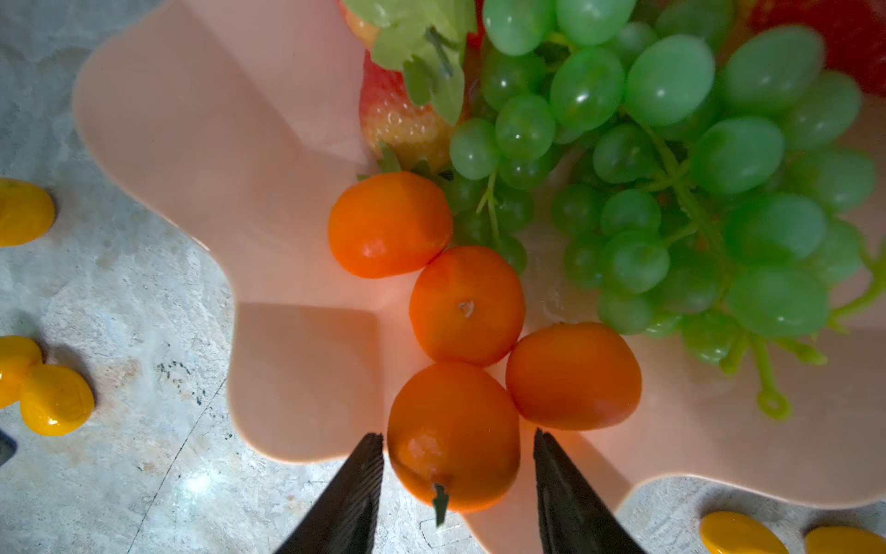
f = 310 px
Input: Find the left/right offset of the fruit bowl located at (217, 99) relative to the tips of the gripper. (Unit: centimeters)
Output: 7.5 cm left
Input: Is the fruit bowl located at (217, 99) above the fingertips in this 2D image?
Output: yep
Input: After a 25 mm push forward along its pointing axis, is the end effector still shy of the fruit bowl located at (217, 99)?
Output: yep
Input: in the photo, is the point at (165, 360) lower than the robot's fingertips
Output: nope
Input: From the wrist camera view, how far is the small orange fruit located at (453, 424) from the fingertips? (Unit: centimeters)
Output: 1.6 cm
